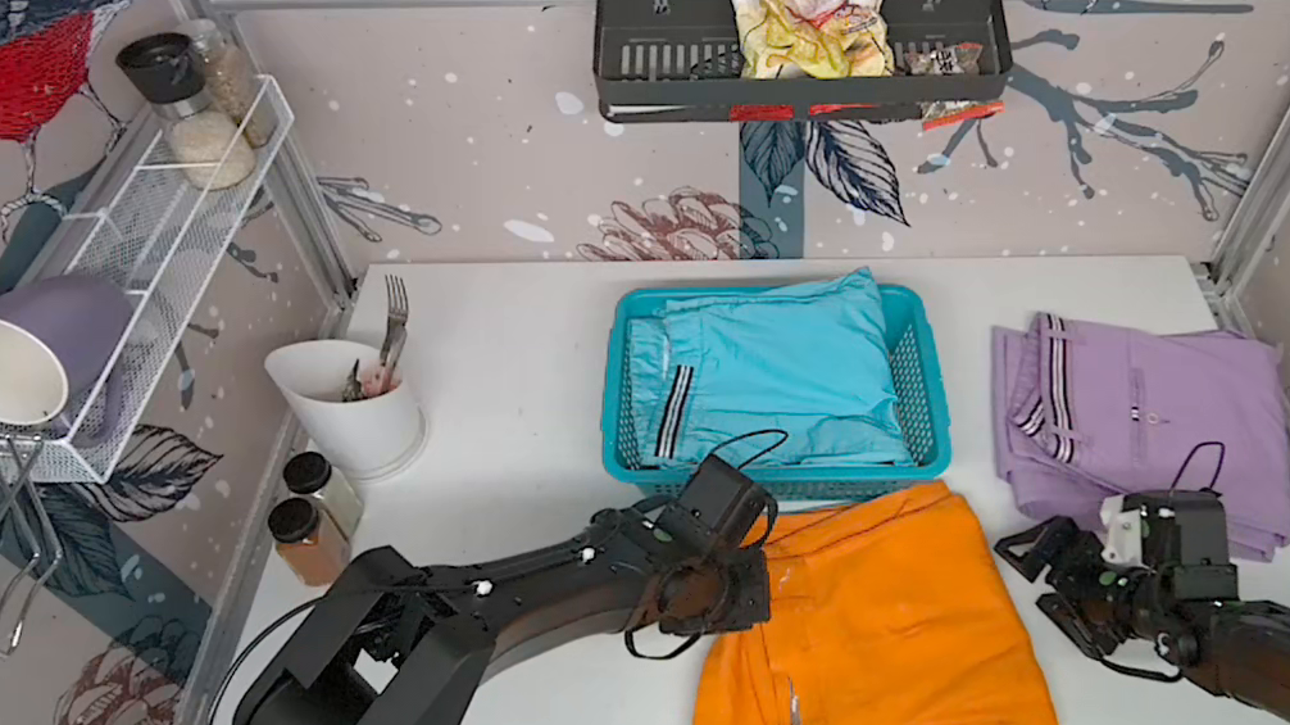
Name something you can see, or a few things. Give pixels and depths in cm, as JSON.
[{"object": "folded teal pants", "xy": [796, 372], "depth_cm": 103.1}, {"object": "purple white cup", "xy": [27, 354], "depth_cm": 61.9}, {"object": "black lid spice jar", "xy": [167, 67], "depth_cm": 79.5}, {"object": "brown spice jar", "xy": [312, 545], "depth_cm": 91.5}, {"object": "glass jar on shelf", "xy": [230, 81], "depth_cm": 86.6}, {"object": "teal plastic basket", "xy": [920, 390], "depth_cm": 99.4}]
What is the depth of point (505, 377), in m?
1.14
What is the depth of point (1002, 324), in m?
1.16
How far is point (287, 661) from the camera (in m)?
0.48
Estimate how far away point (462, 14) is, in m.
1.01
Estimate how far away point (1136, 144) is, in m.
1.16
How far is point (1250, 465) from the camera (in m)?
1.03
